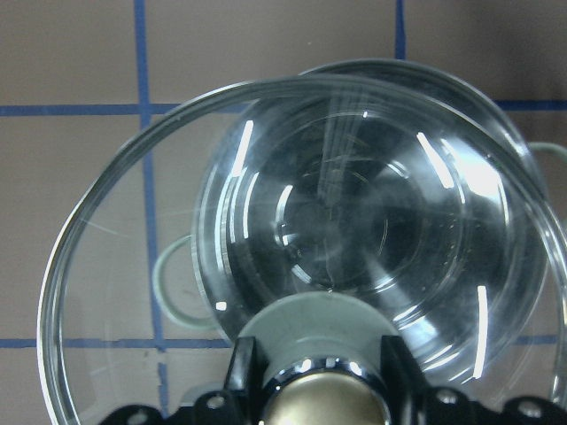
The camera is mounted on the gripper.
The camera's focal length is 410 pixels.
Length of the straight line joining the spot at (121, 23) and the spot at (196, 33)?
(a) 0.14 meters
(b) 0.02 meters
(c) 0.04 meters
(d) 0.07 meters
d

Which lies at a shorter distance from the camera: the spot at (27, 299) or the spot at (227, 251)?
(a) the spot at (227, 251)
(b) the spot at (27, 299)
a

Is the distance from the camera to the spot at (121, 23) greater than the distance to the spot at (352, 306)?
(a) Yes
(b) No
a

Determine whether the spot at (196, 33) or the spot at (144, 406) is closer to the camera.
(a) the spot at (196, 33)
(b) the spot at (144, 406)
b

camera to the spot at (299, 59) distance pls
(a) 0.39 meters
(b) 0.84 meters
a

